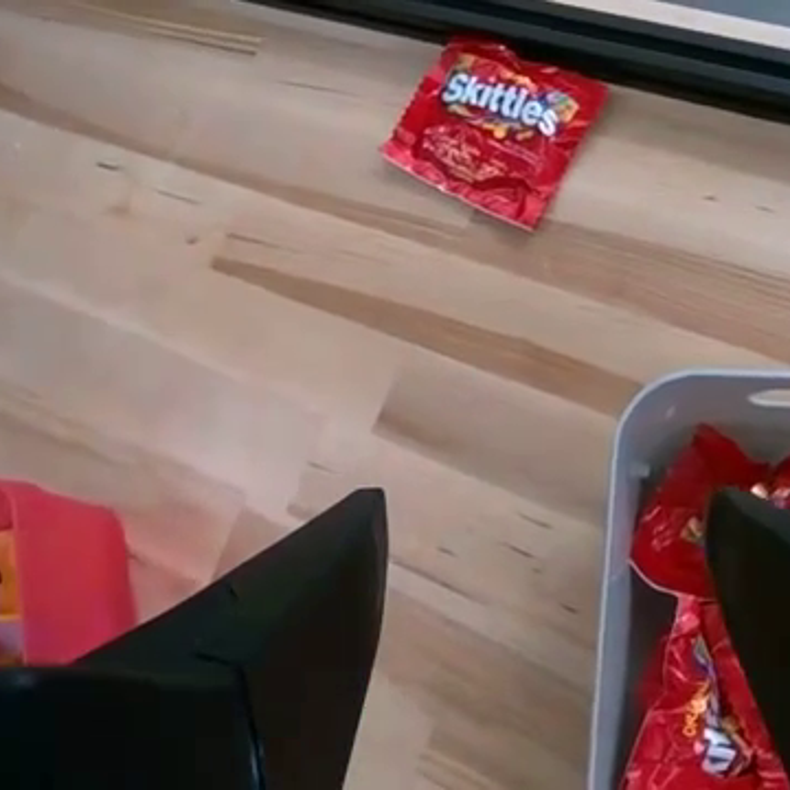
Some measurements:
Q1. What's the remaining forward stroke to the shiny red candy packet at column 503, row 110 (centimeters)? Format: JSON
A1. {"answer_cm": 24.3}

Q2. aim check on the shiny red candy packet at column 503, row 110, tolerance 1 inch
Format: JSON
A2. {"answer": false}

